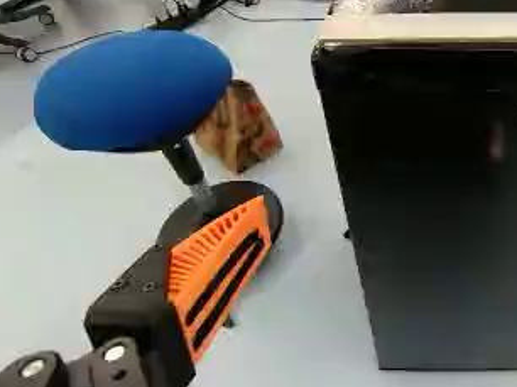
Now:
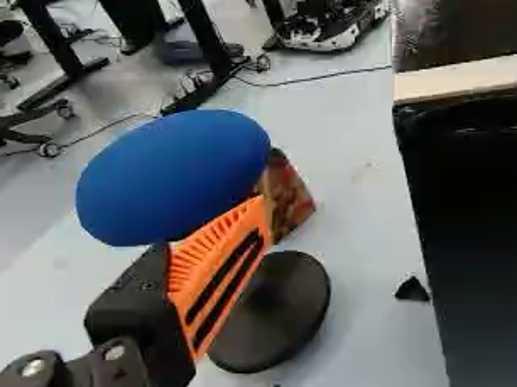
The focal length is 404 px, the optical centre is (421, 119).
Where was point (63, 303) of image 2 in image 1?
[28, 206]
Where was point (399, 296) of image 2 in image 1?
[349, 236]
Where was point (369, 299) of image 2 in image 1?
[320, 233]
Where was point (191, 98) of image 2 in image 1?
[174, 22]
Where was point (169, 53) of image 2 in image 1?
out of view
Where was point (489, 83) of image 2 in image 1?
[416, 36]
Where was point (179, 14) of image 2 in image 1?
out of view
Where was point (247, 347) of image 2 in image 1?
hidden
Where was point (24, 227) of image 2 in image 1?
out of view
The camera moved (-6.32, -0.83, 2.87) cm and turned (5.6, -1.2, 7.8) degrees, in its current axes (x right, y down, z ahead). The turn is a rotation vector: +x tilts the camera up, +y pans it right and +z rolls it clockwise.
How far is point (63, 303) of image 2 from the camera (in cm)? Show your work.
Same point in image 1: (28, 206)
Lens distortion: too large to triangulate
Depth by eye ≈ 115.6 cm
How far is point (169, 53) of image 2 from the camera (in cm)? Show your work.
Same point in image 1: out of view, so can't triangulate
Depth by eye ≈ 248.0 cm
